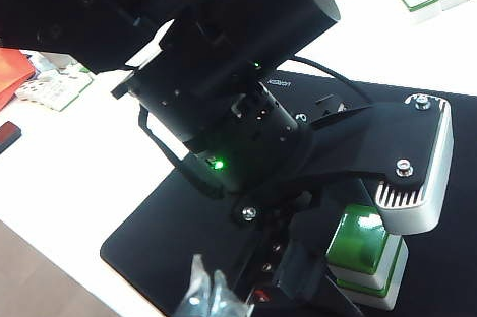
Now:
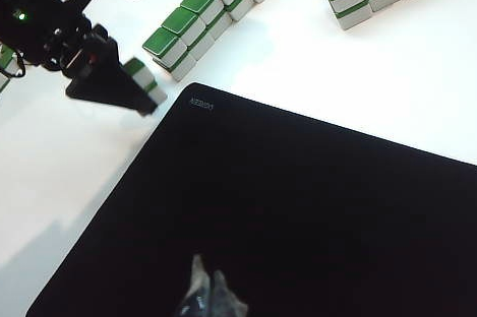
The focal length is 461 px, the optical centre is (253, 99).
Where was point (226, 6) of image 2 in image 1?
hidden
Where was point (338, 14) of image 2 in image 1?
[411, 8]
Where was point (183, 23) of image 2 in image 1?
hidden
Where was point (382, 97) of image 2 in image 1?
[453, 66]
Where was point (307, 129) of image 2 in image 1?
[382, 92]
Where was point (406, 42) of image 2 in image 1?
[473, 28]
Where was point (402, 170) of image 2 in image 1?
[475, 112]
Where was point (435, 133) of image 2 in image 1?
out of view
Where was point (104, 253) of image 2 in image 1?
[182, 193]
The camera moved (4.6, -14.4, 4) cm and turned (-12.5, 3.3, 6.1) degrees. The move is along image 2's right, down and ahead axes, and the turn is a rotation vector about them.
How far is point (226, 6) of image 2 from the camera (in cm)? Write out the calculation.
In image 1: hidden, so can't triangulate
Depth ≈ 53.9 cm
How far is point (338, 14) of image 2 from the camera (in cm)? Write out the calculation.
In image 1: (411, 8)
Lens distortion: small
Corrected for the turn = (411, 8) rotated by (12.5, -3.3, -6.1) degrees = (376, -117)
Shift in y = -117 − 14 = -131 px
Pixels from centre = -117 − 99 = -216 px
Depth = (focal length × move down − pixels from centre × move ahead) ÷ shift = (461 × (-14.4) − (-216) × 4) ÷ (-131) = (-6638.4 − (-864)) ÷ (-131) = -5774.4 ÷ (-131) = 44.1 cm
